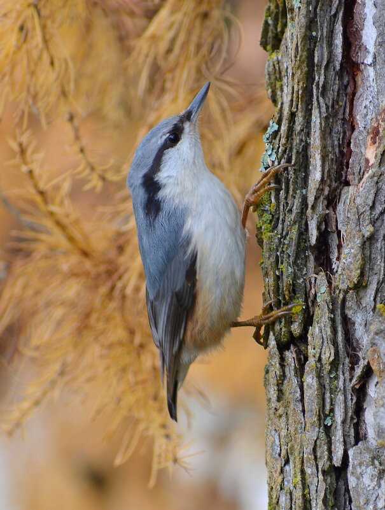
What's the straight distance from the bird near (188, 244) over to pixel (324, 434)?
9.3 cm

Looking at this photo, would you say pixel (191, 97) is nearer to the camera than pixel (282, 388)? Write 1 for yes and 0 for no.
0

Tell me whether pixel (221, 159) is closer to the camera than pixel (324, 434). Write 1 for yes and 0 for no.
0

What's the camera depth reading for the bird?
29.6 cm

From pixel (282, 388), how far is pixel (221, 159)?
9.9 cm

